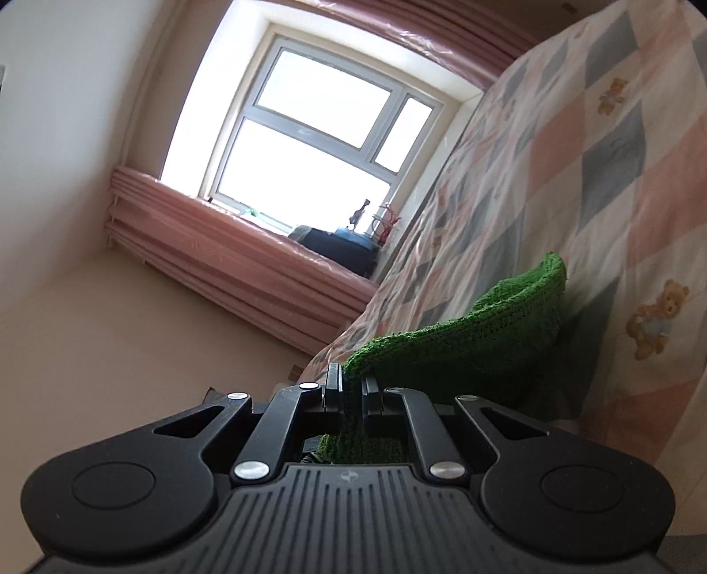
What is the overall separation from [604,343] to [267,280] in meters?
2.168

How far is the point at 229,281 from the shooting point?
231.4 centimetres

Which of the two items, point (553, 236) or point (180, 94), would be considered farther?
point (180, 94)

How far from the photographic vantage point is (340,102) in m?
2.497

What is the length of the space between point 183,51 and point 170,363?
7.435 ft

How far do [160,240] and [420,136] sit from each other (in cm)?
229.2

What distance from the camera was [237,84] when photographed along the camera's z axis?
2.359 metres

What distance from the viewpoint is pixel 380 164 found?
106.56 inches

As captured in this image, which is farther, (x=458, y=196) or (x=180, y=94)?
(x=180, y=94)

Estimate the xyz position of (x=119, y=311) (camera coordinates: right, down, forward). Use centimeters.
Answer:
(-167.9, 9.0, 194.4)

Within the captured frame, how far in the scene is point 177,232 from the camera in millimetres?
2166

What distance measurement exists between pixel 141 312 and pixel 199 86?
176.4 centimetres

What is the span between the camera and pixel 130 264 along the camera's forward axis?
7.655ft

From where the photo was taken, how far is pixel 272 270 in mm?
2197

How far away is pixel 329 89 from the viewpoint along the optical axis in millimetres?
2448

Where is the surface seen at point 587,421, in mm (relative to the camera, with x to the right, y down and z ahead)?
(206, 107, 216)

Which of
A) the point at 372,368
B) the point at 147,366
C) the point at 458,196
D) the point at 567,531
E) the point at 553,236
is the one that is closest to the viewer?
the point at 567,531

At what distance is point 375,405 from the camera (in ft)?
0.325

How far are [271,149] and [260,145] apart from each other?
113mm

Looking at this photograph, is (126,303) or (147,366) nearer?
(147,366)

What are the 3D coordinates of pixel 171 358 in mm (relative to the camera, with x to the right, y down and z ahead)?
(-1178, 392, 1902)

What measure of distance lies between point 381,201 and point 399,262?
1.542m

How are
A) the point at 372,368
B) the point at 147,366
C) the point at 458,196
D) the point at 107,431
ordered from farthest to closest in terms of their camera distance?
the point at 147,366 → the point at 107,431 → the point at 458,196 → the point at 372,368
